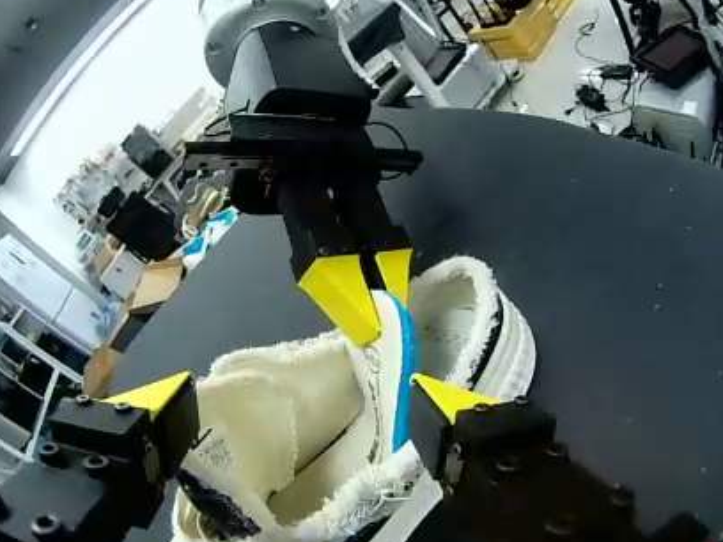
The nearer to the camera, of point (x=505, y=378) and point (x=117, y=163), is point (x=505, y=378).
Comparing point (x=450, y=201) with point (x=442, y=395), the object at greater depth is point (x=450, y=201).
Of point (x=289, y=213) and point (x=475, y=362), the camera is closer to point (x=475, y=362).
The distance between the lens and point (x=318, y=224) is 6 inches.
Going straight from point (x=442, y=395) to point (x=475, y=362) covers 2 inches.
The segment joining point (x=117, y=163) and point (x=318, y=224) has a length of 187 inches.
